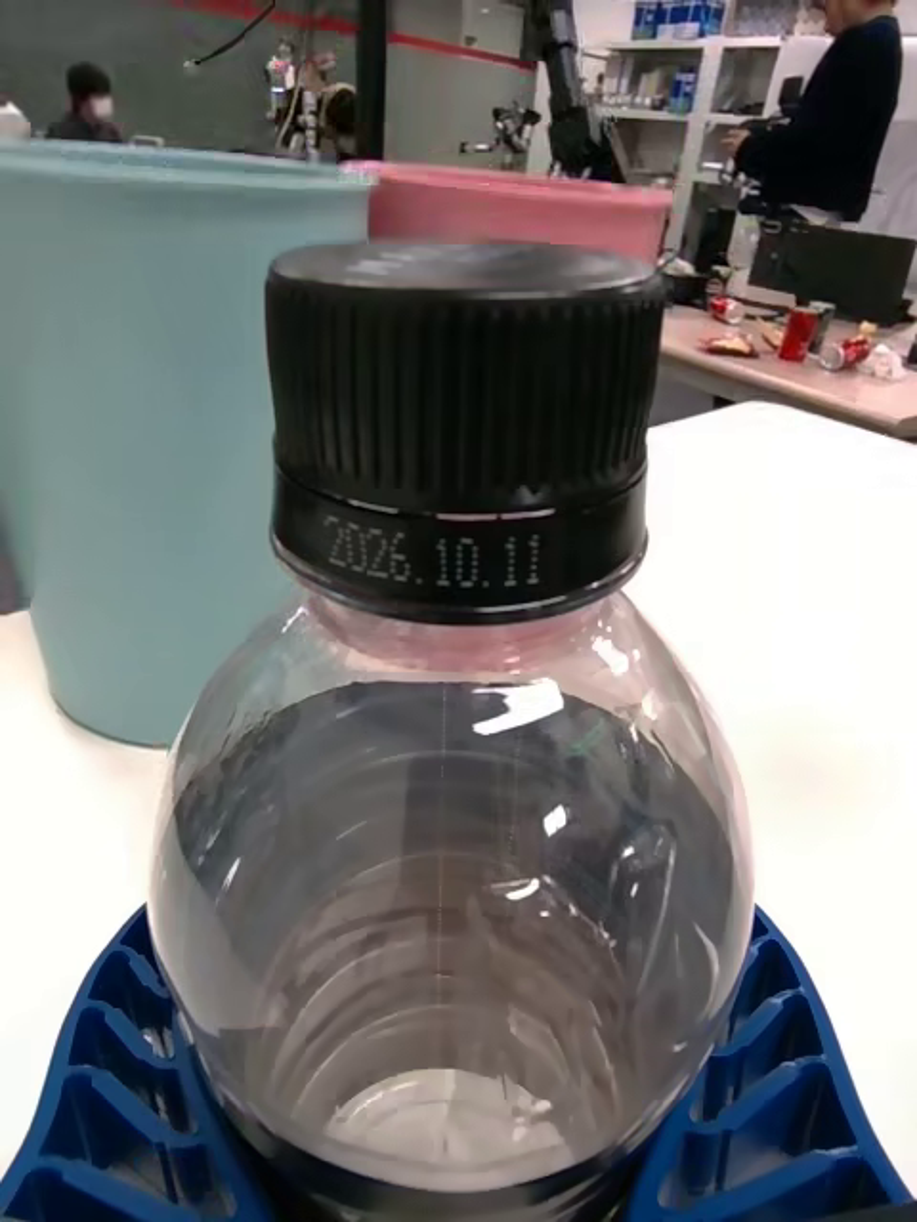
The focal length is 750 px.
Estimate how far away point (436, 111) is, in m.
6.51
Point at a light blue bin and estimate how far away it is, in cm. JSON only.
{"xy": [134, 396], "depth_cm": 24.3}
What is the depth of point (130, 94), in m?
5.53
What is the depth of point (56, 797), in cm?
30.2
